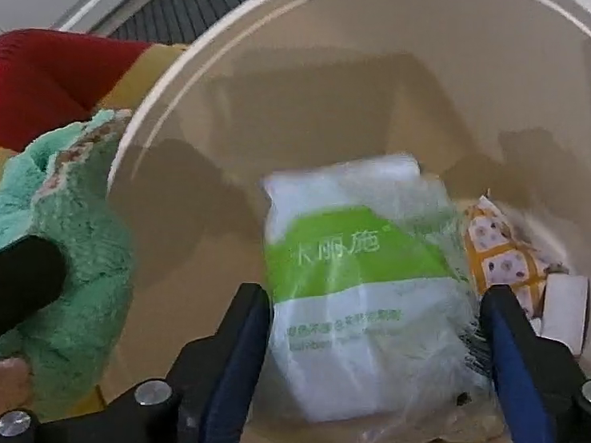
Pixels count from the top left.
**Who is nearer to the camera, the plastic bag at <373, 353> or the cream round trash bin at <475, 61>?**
The plastic bag.

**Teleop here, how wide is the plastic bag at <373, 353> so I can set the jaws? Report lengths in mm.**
44 mm.

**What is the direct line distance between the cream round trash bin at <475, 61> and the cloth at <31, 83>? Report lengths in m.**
0.263 m.

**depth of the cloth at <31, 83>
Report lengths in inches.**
9.6 in.

